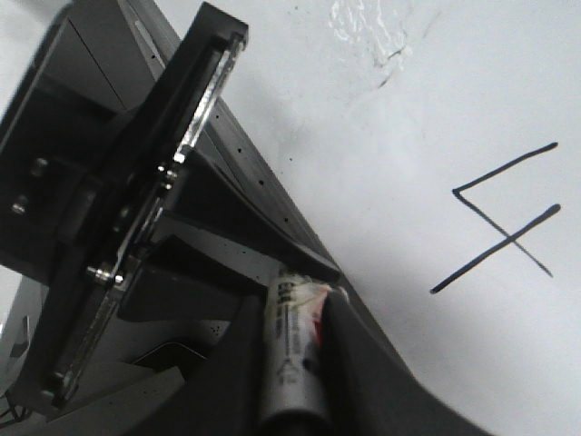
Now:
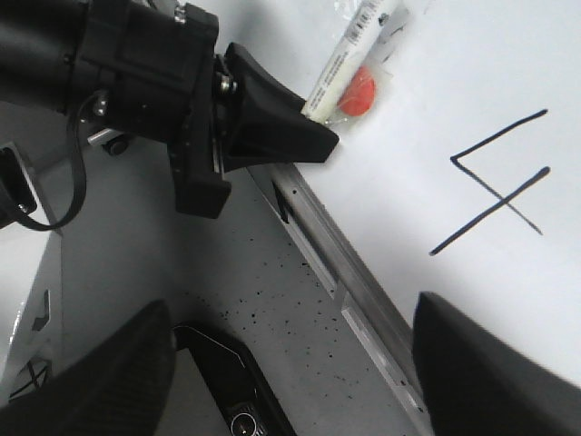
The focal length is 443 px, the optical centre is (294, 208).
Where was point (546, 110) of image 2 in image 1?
[556, 143]
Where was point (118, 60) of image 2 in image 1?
moved
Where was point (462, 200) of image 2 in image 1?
[465, 235]
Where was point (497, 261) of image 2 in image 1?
[504, 302]
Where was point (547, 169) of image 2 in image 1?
[558, 206]
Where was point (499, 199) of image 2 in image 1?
[505, 236]
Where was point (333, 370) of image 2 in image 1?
hidden
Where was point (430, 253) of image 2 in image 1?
[431, 291]
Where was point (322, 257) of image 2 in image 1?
hidden
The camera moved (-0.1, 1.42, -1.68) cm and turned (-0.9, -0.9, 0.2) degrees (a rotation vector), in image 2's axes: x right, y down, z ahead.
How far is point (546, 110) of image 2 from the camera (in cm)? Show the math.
In image 1: (556, 143)
Lens distortion: small
Corrected for the turn = (556, 143) rotated by (0.9, 0.9, -0.2) degrees = (566, 134)
Shift in y = 134 - 110 = 24 px
Pixels from centre = 134 - 208 = -74 px
Depth = (focal length * move down - pixels from centre * move ahead) / shift = (443 * 1.42 - (-74) * (-1.68)) / 24 = (629.06 - 124.32) / 24 = 504.74 / 24 = 21.0 cm
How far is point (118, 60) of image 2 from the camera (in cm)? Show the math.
In image 1: it moved, so can't triangulate
Estimated depth: about 19.6 cm
